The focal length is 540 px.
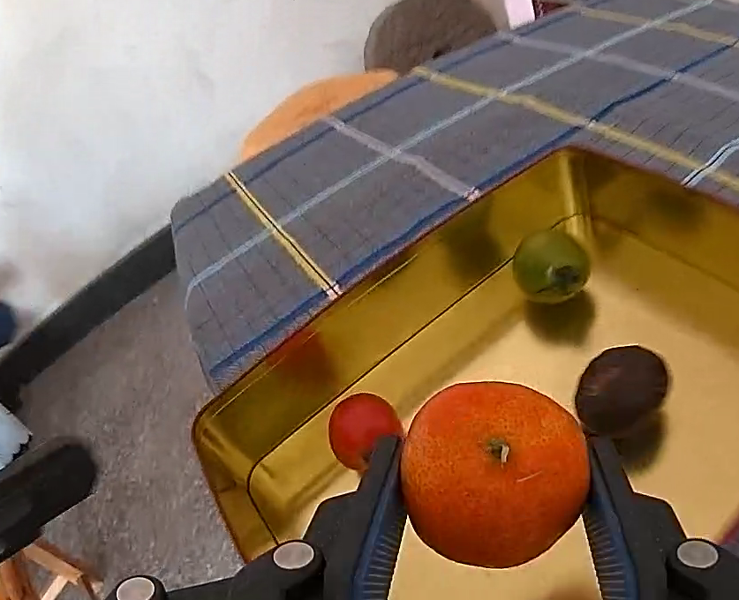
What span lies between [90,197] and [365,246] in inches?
59.53

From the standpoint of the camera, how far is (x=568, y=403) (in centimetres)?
21.3

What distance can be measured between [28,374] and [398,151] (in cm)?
182.7

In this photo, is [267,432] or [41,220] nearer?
[267,432]

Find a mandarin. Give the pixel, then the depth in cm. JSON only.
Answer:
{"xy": [495, 475], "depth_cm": 8.8}

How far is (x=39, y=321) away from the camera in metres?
1.646

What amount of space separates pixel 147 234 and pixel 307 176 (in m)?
1.407

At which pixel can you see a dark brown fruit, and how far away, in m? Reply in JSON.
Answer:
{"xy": [623, 386], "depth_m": 0.177}

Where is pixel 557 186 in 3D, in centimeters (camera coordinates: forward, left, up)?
(26.8, -9.7, 6.0)

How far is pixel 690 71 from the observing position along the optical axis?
36.8cm

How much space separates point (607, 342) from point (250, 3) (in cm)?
155.3

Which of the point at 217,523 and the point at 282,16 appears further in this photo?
the point at 282,16

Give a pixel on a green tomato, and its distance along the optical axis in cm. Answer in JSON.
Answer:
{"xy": [553, 266], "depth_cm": 23.0}

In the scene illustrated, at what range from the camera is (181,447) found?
1209 mm

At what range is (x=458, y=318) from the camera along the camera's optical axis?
0.268m

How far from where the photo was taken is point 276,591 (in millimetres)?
68

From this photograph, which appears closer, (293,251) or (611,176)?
(611,176)

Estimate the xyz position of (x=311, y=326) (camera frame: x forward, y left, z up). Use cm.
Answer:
(23.5, 2.5, -1.1)

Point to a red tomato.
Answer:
[363,426]

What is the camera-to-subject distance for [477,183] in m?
0.348

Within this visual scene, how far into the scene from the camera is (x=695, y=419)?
183 millimetres
